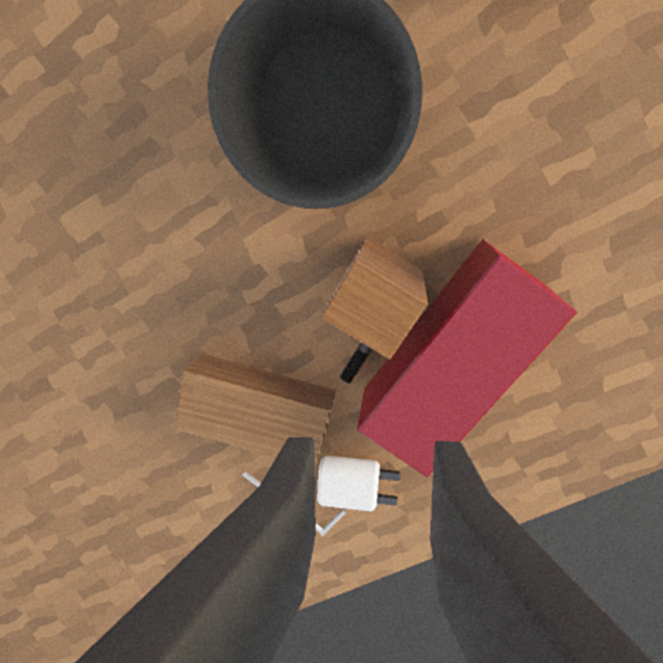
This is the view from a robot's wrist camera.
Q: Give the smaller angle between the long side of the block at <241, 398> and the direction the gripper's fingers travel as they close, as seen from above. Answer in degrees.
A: 14
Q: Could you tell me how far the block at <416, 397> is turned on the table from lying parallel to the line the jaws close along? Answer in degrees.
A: 55
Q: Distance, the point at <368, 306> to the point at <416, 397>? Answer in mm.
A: 71
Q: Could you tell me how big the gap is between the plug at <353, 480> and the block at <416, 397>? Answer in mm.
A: 36
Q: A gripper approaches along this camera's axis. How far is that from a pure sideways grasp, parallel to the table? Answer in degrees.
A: 70
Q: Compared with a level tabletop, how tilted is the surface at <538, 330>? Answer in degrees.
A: 0
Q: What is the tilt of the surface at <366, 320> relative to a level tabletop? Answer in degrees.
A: 0
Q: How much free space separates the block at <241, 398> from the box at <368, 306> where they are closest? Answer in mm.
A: 72
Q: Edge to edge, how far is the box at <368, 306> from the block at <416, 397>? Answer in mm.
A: 16
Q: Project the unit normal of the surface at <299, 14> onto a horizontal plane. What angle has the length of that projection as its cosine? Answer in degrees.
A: 9
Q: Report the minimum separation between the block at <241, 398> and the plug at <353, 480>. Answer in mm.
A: 6
